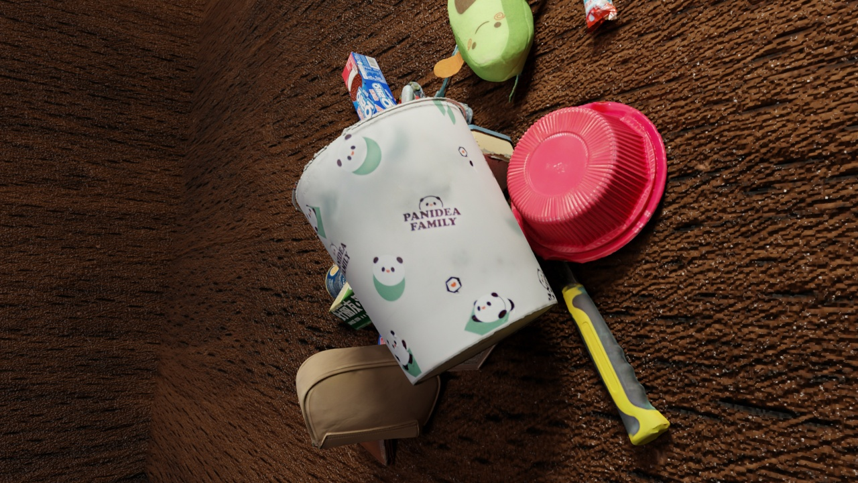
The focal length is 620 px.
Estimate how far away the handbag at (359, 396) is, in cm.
90.1
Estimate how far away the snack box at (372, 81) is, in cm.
117.1
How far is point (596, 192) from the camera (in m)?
0.65
